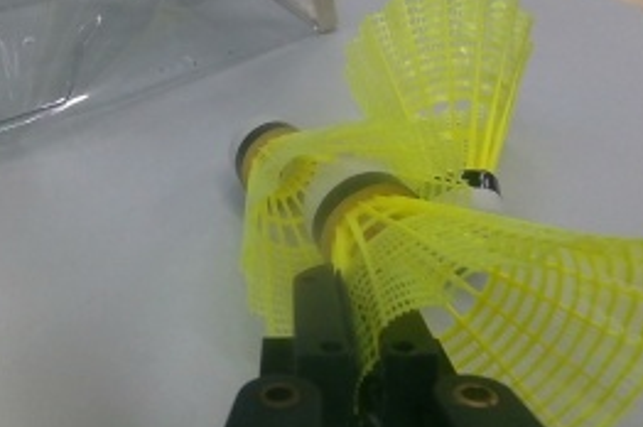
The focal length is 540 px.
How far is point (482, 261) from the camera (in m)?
0.095
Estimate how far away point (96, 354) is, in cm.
14.9
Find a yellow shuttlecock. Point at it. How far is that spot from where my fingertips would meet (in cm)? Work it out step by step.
Where the fingertips would meet: pixel (338, 307), depth: about 11.2 cm
Yellow shuttlecock: pixel (440, 50), depth: about 16.1 cm
Forward = object depth - fingertip depth = 16.1 - 11.2 = 4.9 cm
Right of the fingertips: about 3.5 cm
Down from the fingertips: about -7.5 cm
Total distance = sqrt(forward^2 + right^2 + down^2) = sqrt(4.9^2 + 3.5^2 + (-7.5)^2) = 9.6 cm
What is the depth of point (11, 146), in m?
0.206
